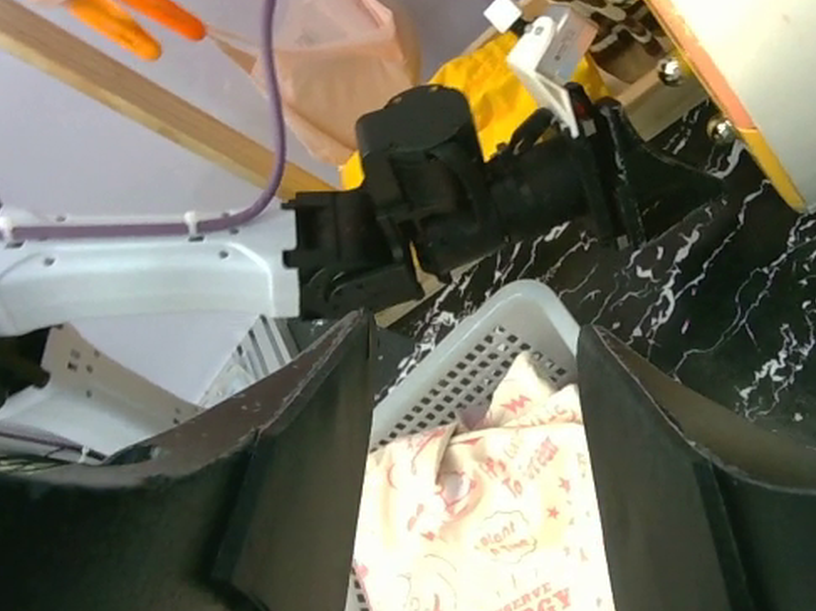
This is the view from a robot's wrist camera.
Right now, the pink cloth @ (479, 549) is 12.0 in from the gripper tips.
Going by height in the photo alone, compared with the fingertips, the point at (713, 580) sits lower.
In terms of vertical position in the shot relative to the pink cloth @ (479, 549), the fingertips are further up.
